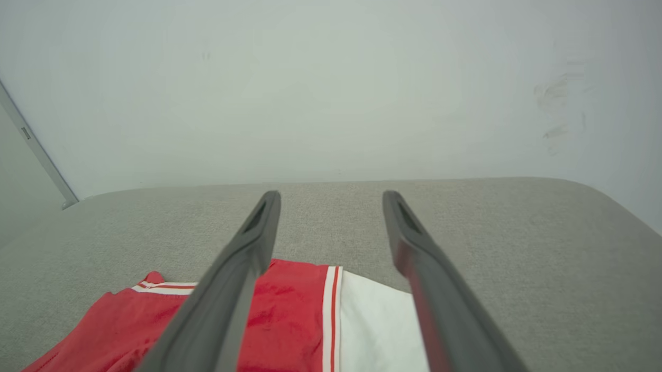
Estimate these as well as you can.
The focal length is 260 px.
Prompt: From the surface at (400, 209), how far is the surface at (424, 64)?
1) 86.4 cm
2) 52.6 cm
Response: 2

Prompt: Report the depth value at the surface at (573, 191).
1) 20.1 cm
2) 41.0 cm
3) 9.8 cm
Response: 2

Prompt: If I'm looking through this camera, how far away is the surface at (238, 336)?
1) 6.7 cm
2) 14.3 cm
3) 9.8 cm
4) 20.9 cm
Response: 1

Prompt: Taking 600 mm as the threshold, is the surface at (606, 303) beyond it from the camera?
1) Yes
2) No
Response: 2

